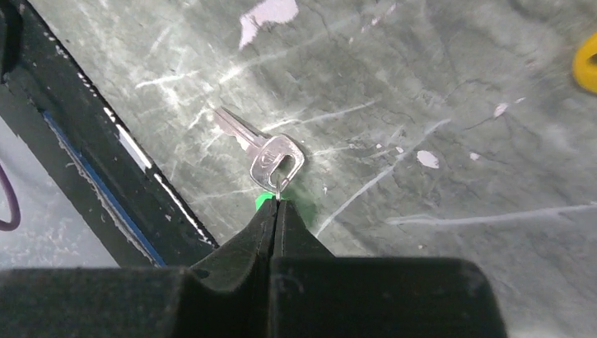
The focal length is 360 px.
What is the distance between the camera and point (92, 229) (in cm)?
28.7

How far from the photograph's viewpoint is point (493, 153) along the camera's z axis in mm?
117

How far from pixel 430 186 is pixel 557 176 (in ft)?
0.127

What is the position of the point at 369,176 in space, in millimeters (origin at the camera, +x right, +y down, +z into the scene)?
(28, 3, 144)

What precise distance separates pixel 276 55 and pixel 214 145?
62 millimetres

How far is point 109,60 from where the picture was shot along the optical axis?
203mm

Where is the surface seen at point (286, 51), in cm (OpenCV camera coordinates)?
(-0.5, -4.7, 14.2)

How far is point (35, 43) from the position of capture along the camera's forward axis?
0.771ft

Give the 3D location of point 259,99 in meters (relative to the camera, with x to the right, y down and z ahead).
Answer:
(-0.017, -0.031, 0.158)

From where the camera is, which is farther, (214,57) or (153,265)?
(153,265)

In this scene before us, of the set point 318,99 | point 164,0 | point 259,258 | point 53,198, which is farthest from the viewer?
point 53,198

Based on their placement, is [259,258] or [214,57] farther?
[214,57]

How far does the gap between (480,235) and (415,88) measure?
0.058 metres

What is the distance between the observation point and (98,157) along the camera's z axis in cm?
24.6

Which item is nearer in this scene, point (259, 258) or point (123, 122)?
point (259, 258)

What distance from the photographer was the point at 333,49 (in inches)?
5.17

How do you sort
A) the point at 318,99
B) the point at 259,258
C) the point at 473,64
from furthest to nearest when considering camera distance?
the point at 318,99 → the point at 473,64 → the point at 259,258

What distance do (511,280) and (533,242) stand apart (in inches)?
0.71

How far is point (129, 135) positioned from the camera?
221 mm

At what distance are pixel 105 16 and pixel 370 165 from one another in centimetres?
16.3

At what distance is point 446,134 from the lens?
12.2 centimetres

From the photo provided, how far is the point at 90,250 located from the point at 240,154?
21.6 centimetres

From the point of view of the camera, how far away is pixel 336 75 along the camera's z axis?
135 millimetres
